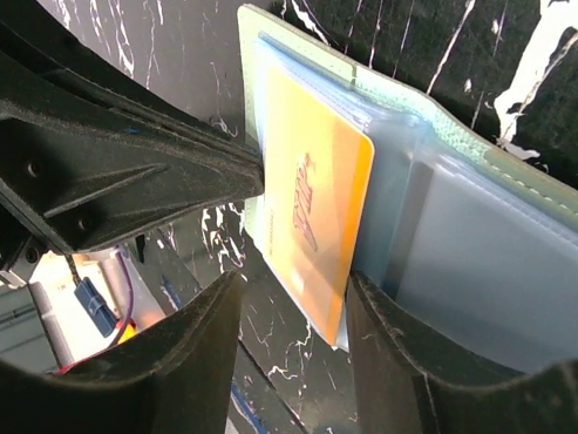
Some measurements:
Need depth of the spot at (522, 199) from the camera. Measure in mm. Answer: 91 mm.
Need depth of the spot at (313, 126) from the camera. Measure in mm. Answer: 131 mm.
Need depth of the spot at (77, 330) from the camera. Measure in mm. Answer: 2541 mm.
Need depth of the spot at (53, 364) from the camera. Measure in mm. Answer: 2394 mm.
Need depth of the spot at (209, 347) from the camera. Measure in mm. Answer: 94 mm.
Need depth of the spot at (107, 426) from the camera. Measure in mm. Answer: 50 mm.
